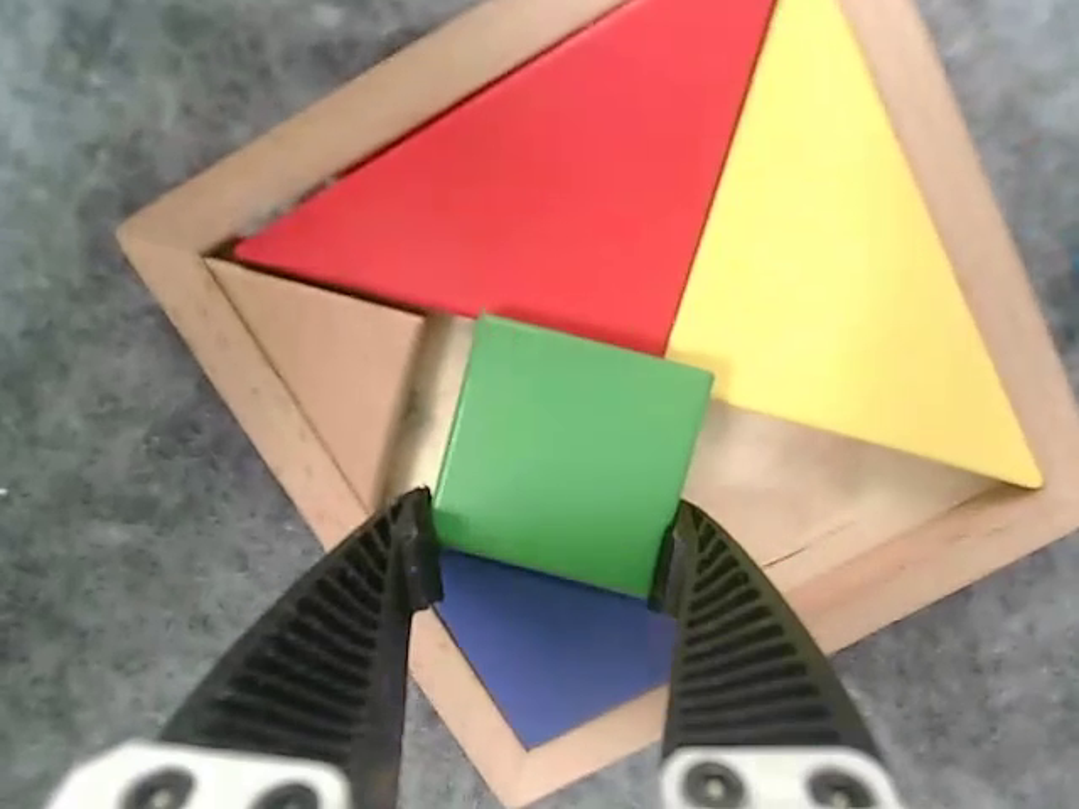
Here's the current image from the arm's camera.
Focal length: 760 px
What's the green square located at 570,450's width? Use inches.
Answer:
1.4 inches
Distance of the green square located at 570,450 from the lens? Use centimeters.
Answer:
11.6 centimeters
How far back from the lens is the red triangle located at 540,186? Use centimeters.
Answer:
11.8 centimeters
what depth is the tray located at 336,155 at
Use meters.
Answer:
0.119 meters
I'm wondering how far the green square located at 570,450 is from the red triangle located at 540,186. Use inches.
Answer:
1.6 inches
